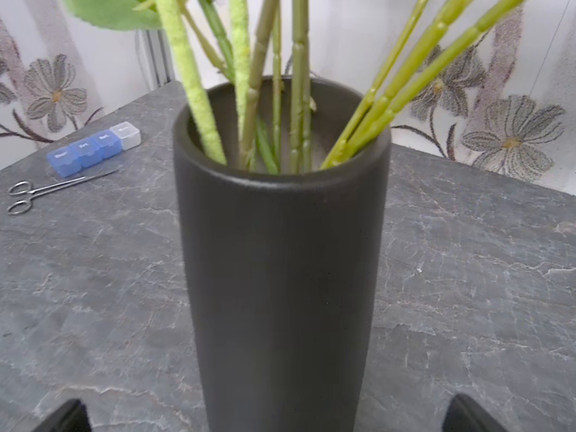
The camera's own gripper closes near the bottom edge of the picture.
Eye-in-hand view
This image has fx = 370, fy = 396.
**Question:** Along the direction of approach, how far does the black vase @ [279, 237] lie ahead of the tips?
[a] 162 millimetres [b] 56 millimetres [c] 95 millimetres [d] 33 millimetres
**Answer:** d

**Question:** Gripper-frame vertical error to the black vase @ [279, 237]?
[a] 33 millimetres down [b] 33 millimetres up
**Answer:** b

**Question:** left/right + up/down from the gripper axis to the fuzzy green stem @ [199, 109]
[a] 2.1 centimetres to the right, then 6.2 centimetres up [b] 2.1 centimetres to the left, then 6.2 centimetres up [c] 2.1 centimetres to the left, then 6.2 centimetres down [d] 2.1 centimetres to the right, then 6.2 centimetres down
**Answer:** b

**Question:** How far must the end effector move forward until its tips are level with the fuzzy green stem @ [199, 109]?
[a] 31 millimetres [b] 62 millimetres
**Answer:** b

